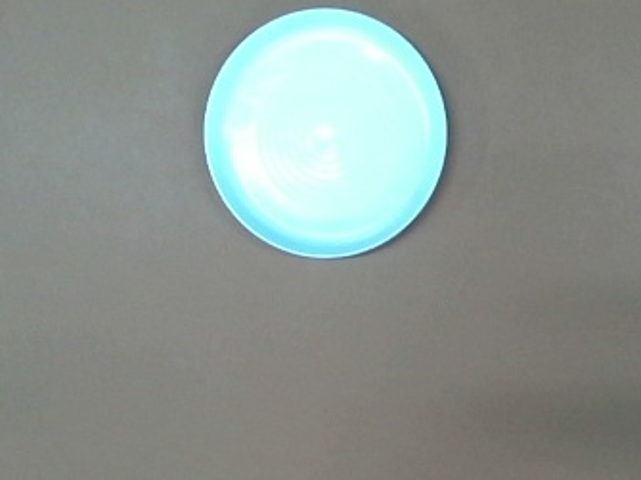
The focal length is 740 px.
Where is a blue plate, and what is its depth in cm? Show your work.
Position in the image: (326, 117)
Edge pixels: (326, 10), (326, 257)
Apparent size = 257 - 10 = 247 px
Real size ~ 18.5 cm
Depth = focal length * real size / apparent size = 740 * 18.5 / 247 = 55.4 cm
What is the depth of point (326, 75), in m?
0.566
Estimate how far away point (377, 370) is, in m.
0.607
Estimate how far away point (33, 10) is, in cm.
57.6
